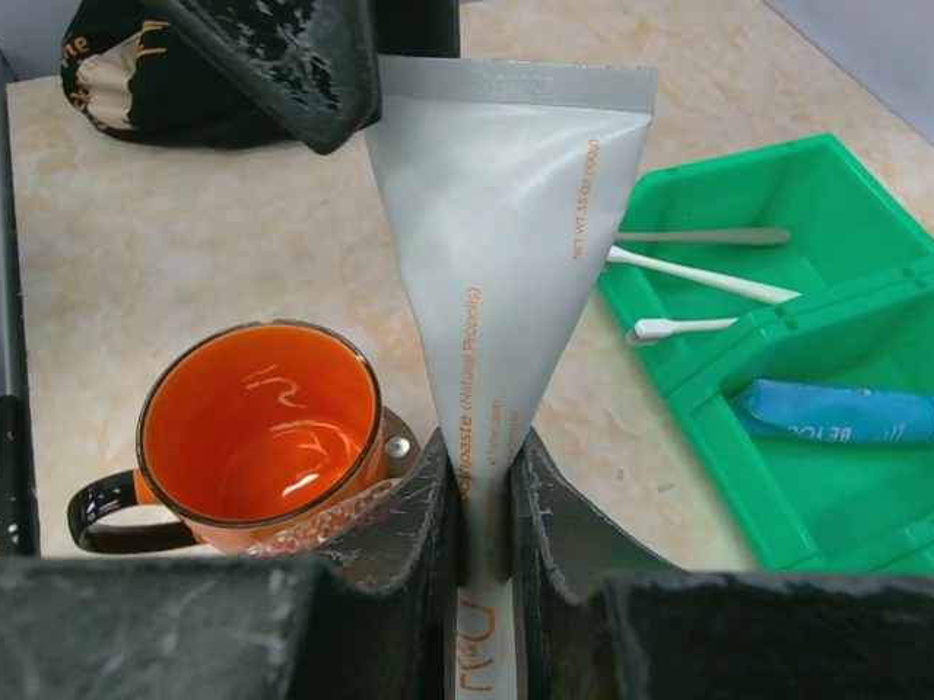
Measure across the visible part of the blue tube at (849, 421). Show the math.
Physical size ≈ 3.1 cm
Endpoints: (848, 442), (853, 388)
Apparent size = √((853 − 848)² + (442 − 388)²) = 54 px
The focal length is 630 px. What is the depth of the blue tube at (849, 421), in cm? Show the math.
Distance = focal length × physical size / apparent size = 630 × 3.1 / 54 = 36.2 cm
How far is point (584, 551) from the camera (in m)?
0.078
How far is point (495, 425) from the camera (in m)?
0.110
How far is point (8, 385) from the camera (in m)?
0.357
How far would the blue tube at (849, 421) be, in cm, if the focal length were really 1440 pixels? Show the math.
Distance = focal length × physical size / apparent size = 1440 × 3.1 / 54 = 82.7 cm
